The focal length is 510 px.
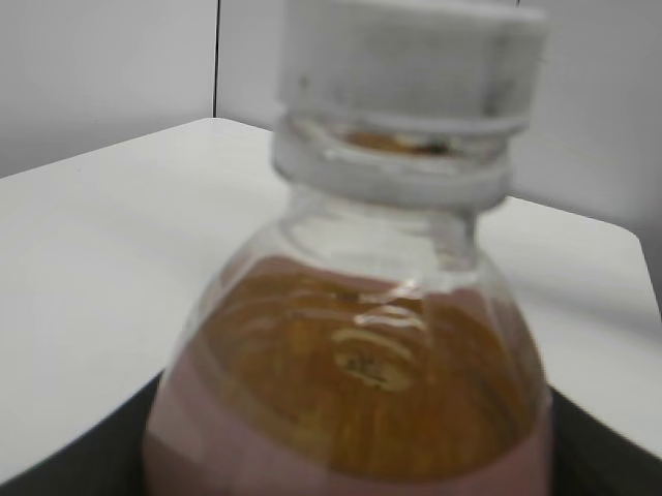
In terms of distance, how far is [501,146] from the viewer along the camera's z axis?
0.60m

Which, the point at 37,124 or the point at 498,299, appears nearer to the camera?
the point at 498,299

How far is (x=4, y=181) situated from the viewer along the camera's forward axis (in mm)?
462

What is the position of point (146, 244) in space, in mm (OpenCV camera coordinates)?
(-145, 10, 402)

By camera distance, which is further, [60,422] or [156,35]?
[156,35]

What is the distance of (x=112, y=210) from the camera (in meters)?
0.44

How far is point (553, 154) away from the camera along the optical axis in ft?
1.91

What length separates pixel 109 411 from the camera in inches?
10.14

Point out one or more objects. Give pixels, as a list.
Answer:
- cap (415, 53)
- bottle (352, 361)

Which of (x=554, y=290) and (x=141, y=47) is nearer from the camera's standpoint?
(x=554, y=290)

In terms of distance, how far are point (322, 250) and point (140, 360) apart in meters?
0.17

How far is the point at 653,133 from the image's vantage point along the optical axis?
537 millimetres

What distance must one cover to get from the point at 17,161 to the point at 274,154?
0.28 m

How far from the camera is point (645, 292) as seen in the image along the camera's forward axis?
1.467ft

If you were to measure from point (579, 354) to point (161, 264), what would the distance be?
305 millimetres

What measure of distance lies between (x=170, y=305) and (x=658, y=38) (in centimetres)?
51.6

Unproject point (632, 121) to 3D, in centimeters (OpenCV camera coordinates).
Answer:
(31.6, -11.5, 53.9)

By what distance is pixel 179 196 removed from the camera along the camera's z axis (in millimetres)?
486
